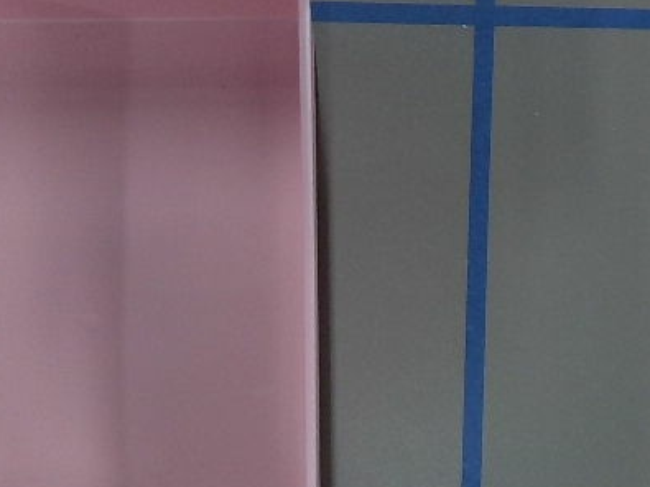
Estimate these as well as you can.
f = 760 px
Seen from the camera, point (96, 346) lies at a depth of 39.9 centimeters.
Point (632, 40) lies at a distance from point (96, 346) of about 31.3 centimeters.
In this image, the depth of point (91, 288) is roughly 39.9 centimeters.
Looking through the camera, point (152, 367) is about 39.6 centimeters away.
